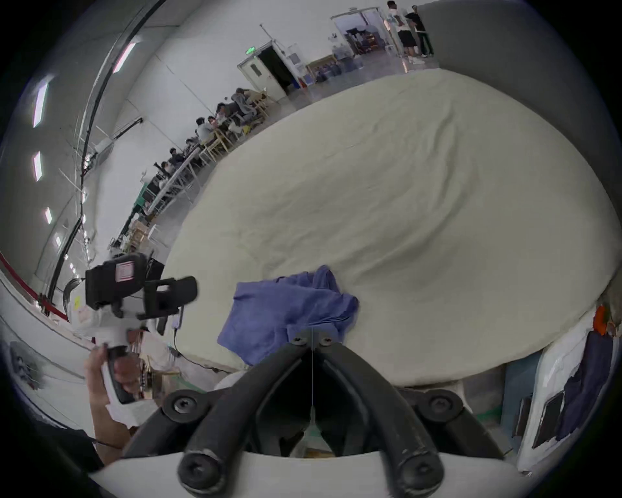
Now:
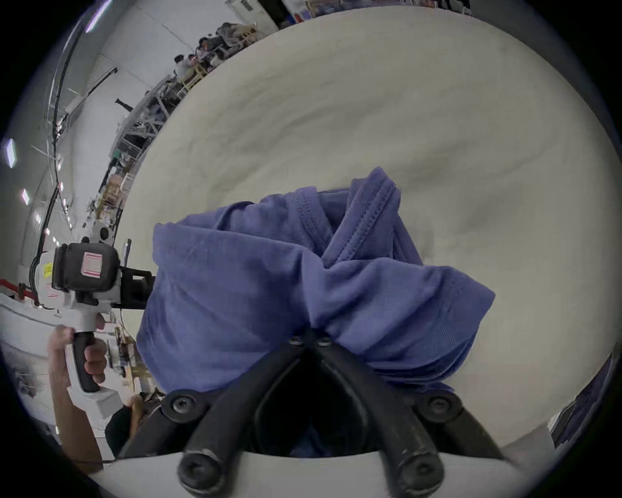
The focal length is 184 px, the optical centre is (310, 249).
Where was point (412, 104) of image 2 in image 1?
[352, 228]
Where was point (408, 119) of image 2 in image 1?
[347, 238]
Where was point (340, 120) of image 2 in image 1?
[321, 239]
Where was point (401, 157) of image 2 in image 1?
[341, 258]
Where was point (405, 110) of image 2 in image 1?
[348, 232]
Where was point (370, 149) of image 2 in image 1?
[330, 255]
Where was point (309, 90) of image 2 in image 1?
[309, 214]
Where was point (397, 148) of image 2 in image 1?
[340, 254]
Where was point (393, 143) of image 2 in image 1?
[339, 251]
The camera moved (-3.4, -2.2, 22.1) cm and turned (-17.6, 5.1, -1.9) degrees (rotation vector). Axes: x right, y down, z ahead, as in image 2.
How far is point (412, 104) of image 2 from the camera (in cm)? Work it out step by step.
In image 1: (352, 228)
Lens distortion: too large to triangulate
Depth by eye ~ 11.0 cm
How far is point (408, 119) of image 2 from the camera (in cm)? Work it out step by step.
In image 1: (347, 238)
Lens distortion: too large to triangulate
Depth by eye ~ 10.9 cm
